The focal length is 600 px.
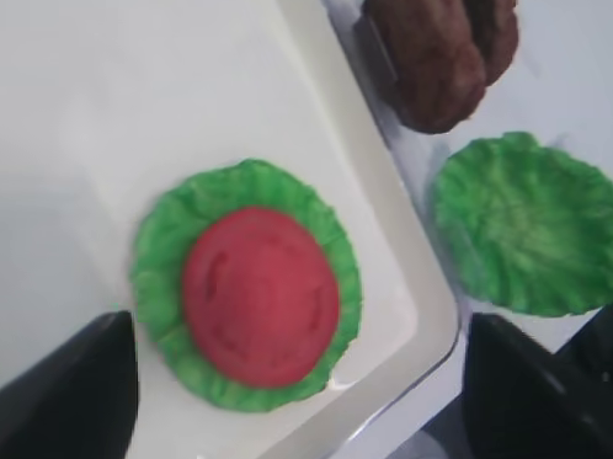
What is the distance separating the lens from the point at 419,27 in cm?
30.5

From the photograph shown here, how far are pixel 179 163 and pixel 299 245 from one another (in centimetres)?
7.4

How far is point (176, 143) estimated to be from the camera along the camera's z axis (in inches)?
11.52

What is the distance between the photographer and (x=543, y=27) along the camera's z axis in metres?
0.47

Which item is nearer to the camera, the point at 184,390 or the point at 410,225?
the point at 184,390

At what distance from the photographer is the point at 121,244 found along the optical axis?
0.894ft

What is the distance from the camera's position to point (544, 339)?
17.23 inches

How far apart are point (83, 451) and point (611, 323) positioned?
48.9 centimetres

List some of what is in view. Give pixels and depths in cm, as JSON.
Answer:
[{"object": "tomato slice", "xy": [261, 297], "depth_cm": 25.6}]

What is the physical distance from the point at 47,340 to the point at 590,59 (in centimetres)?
46.3

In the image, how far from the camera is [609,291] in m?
0.34

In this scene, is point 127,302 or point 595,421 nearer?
point 595,421

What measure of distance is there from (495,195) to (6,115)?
26.7cm

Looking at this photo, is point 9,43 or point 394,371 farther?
point 394,371

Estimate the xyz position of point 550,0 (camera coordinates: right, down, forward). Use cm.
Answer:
(19.5, -18.3, 48.0)

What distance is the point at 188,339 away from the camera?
266 mm

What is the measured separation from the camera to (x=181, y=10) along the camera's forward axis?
30.0cm

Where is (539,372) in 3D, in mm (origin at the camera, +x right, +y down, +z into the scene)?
(35, 21, 93)
